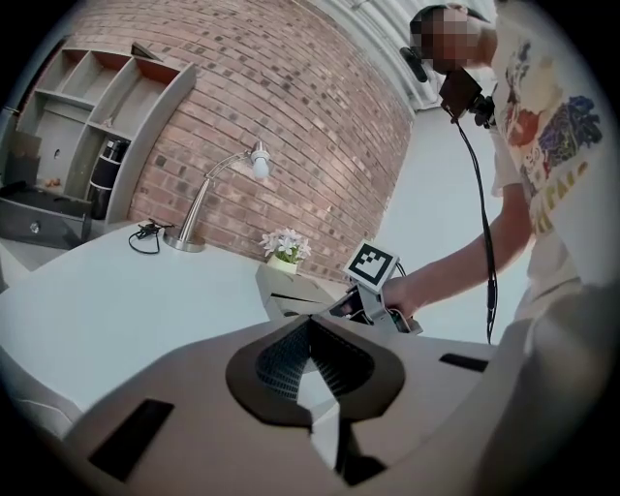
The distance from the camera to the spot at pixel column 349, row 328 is 3.3in.
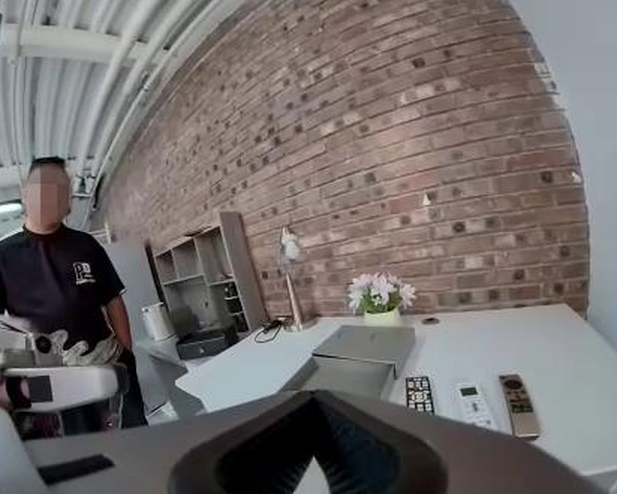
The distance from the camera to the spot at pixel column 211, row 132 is 47.9in.
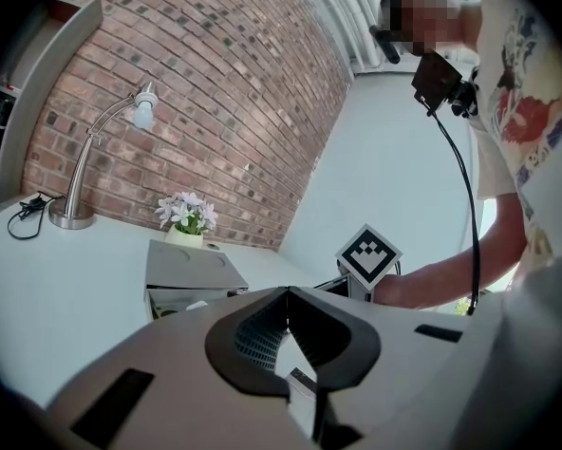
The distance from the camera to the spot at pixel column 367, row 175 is 33.4in.
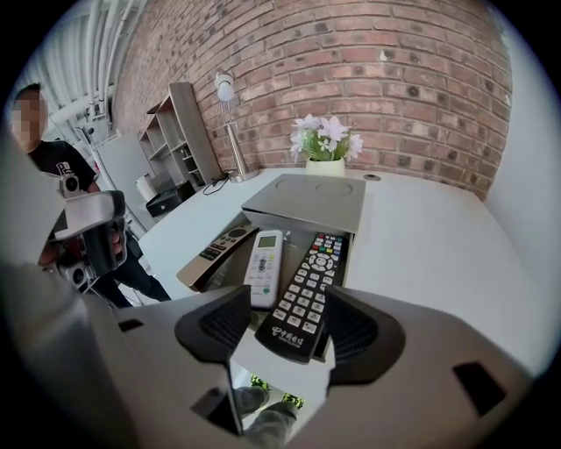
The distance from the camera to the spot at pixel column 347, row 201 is 9.2in.
